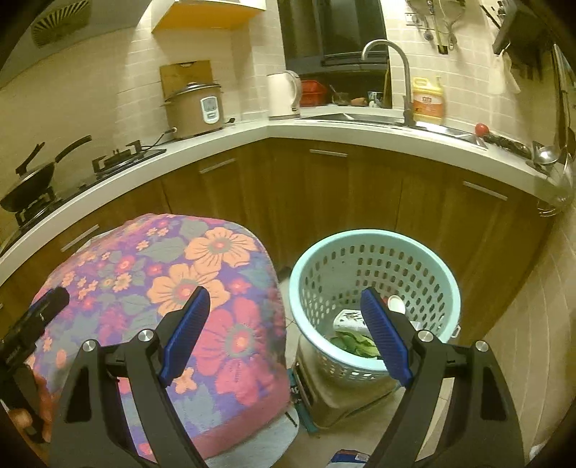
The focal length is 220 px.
Which is farther from the spot the photo was taken from, the mint basket located at 374,259 or pixel 184,289?
mint basket located at 374,259
is pixel 148,69 further away than 200cm from cam
Yes or no?
no
depth from camera for pixel 405,174
Measure in cm. No need to be exact.
55
Looking at this photo, is pixel 337,287 or pixel 208,205 farther from where the picture was taken?
pixel 208,205
For this image, determine the depth of pixel 146,225. Measure in cm. No need to be exact.
42
